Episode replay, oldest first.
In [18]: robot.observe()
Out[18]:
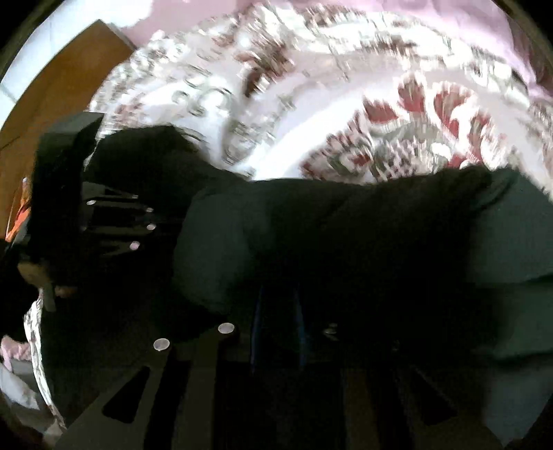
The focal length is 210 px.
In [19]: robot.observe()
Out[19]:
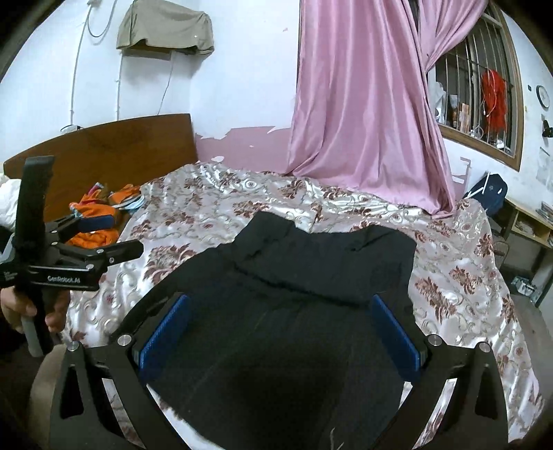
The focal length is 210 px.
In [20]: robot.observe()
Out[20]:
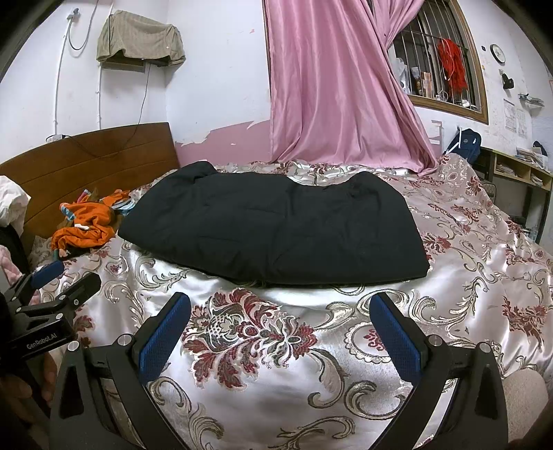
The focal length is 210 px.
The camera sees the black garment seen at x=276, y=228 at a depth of 307 mm.
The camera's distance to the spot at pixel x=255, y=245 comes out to 300 mm.
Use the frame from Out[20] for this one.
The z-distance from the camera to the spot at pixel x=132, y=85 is 1031 mm.
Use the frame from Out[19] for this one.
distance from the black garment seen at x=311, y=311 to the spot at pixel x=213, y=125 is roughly 1656 mm
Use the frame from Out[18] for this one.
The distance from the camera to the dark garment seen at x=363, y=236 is 88 mm.
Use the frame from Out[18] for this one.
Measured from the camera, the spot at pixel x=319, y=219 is 103 mm away.
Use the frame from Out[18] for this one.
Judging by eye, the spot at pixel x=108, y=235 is 118 mm from the camera.
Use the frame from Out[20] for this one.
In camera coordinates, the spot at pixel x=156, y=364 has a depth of 64 mm.
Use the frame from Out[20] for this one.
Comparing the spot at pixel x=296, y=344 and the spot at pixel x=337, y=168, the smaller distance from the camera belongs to the spot at pixel x=296, y=344.
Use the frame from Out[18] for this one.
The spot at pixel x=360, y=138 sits 135 mm from the camera.
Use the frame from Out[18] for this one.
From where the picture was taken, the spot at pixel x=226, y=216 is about 125 mm away.
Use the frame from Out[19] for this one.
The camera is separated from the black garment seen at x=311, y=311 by 388 mm.
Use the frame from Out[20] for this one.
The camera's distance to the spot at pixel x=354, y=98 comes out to 1085 mm.
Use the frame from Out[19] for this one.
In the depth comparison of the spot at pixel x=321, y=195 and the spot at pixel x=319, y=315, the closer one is the spot at pixel x=319, y=315.
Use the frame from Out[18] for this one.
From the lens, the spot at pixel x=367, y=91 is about 136 mm away.
